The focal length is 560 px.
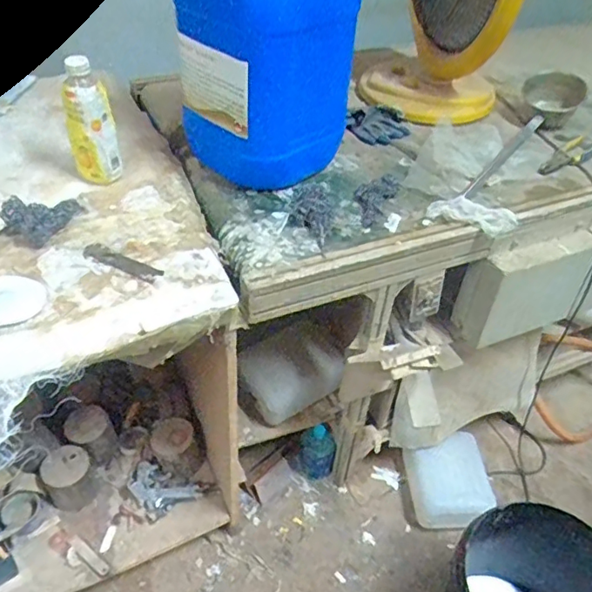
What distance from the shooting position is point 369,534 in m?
1.441

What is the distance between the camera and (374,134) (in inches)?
51.31

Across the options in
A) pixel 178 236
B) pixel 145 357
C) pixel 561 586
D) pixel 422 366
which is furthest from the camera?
pixel 561 586

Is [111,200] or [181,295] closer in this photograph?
[181,295]

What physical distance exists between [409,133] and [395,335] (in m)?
0.475

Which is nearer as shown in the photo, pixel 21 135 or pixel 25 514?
pixel 21 135

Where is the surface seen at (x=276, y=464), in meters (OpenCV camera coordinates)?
(-0.054, 0.467, 1.548)

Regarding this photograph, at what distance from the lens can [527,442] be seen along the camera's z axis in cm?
163.8

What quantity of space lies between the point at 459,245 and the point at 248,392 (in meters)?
0.631

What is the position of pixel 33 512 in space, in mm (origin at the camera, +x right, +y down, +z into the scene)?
(-621, 511, 1320)

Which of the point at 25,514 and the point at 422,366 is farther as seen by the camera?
the point at 25,514

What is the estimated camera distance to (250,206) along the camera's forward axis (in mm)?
1062

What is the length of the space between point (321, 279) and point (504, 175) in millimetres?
492

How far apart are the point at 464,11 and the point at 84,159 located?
2.728 ft

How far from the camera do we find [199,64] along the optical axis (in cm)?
98.6

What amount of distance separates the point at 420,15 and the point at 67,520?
149.0 cm

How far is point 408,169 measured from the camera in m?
1.150

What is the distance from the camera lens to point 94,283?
0.871 m

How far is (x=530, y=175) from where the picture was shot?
1181 millimetres

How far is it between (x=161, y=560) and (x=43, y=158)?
0.987 meters

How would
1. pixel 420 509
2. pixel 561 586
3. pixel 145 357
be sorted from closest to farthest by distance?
pixel 145 357 → pixel 561 586 → pixel 420 509

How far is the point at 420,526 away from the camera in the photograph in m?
1.437

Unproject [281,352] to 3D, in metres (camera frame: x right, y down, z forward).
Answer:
(-0.036, 0.141, 1.398)
